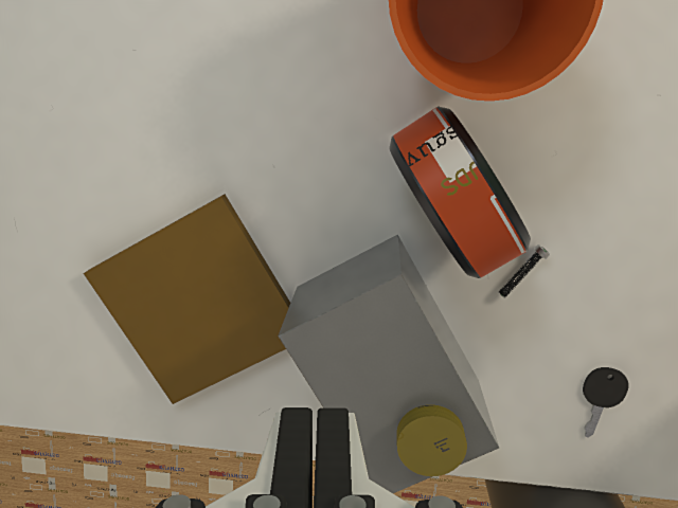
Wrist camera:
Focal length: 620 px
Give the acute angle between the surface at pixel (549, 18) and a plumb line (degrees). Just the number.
10
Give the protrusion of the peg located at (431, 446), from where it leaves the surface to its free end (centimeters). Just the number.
1
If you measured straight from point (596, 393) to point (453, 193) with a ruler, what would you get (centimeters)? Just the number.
19
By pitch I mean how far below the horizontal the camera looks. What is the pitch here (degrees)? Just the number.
73
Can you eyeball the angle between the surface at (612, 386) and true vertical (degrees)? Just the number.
90
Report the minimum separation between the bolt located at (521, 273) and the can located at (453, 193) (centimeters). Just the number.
3
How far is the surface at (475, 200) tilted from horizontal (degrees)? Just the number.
4
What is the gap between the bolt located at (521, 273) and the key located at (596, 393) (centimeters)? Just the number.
8
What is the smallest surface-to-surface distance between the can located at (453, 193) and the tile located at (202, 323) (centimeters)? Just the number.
10
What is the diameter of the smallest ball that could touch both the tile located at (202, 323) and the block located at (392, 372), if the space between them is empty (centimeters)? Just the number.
1
